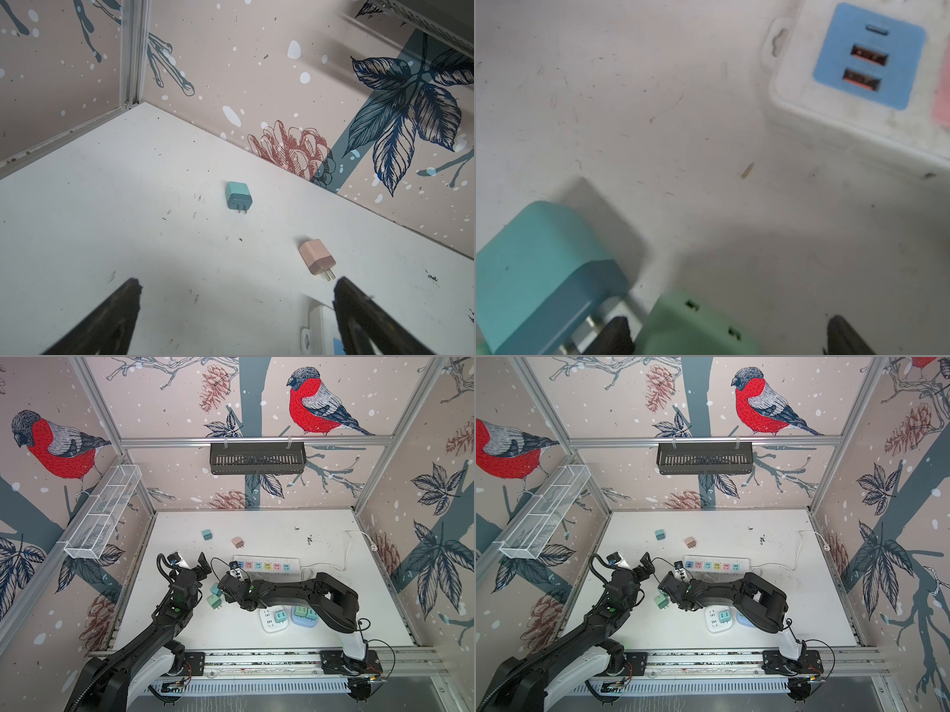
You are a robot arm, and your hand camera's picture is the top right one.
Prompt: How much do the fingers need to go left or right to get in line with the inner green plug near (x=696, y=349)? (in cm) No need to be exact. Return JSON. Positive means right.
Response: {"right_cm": -1}

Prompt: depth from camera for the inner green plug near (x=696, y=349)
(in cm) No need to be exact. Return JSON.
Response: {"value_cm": 9}

